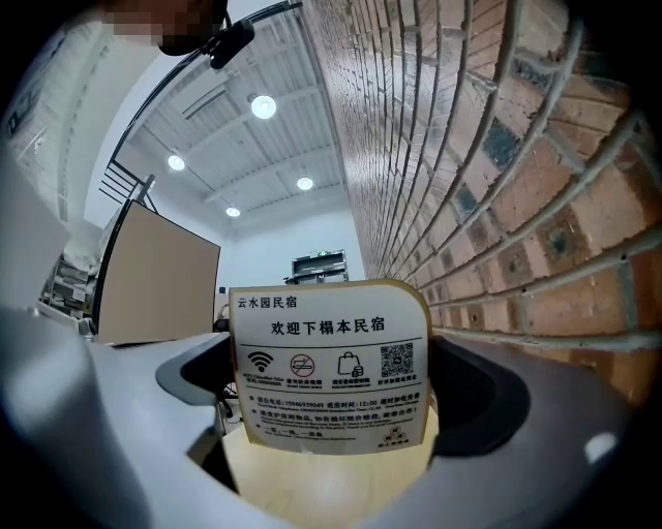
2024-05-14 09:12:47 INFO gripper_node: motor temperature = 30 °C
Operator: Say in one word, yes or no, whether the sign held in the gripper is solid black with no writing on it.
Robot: No
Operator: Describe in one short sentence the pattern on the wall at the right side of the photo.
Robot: The wall has a pattern of reddish-brown bricks separated by grey mortar lines.
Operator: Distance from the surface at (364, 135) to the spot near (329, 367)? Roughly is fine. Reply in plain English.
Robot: About 991 millimetres apart.
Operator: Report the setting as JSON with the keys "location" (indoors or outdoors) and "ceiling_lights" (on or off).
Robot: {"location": "indoors", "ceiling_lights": "on"}
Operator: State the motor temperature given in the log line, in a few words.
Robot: 30 °C
